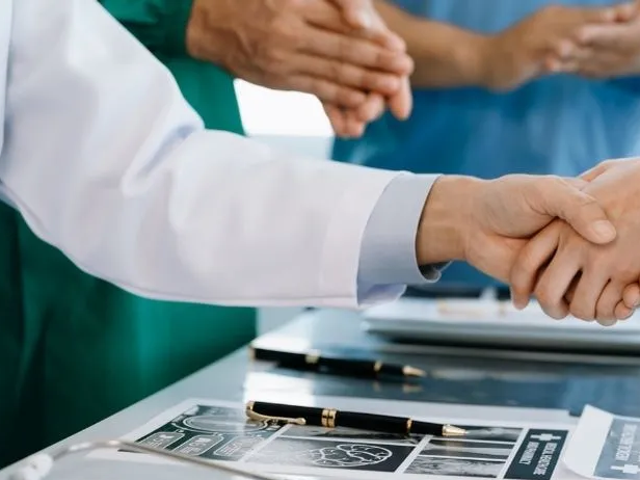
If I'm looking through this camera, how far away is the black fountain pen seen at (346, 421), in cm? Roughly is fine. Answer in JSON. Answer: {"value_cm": 102}
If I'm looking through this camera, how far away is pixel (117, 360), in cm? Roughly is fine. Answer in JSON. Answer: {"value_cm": 124}
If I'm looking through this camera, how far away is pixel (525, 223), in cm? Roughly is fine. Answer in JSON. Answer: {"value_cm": 108}
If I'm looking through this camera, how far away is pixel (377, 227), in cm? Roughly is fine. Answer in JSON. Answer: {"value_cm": 107}
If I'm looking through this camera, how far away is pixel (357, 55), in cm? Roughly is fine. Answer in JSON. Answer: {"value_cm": 131}
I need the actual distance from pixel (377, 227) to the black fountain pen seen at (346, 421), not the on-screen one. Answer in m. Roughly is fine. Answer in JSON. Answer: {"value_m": 0.13}
